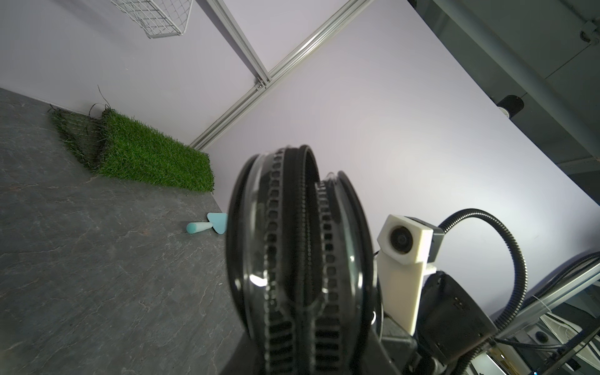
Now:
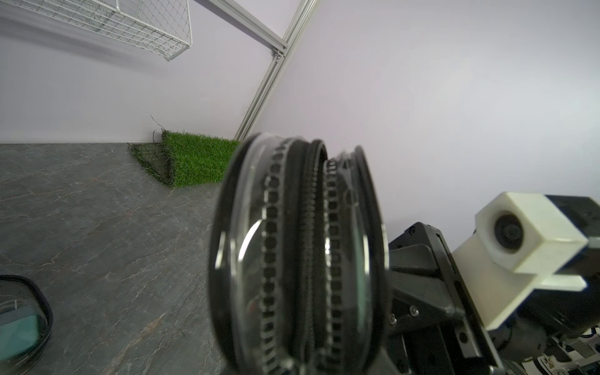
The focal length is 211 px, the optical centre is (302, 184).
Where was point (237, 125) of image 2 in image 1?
[197, 134]
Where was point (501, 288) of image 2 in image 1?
moved
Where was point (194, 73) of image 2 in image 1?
[169, 65]
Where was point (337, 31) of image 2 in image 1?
[318, 86]
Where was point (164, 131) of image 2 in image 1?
[108, 109]
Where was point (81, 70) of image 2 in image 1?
[23, 0]
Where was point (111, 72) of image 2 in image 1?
[66, 20]
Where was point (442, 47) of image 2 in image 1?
[397, 130]
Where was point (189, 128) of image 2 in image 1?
[141, 117]
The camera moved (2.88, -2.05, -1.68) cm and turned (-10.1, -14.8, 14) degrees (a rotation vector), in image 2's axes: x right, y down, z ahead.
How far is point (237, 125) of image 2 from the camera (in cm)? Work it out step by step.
In image 1: (197, 134)
Lens distortion: small
Without the rotation = (197, 134) rotated by (10.1, 14.8, -14) degrees = (242, 120)
Disparity in x = 242 - 237 = 5 px, too small to triangulate
Depth ≈ 84.6 cm
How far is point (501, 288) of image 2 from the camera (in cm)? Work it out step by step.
In image 1: it moved, so can't triangulate
Depth ≈ 10.1 cm
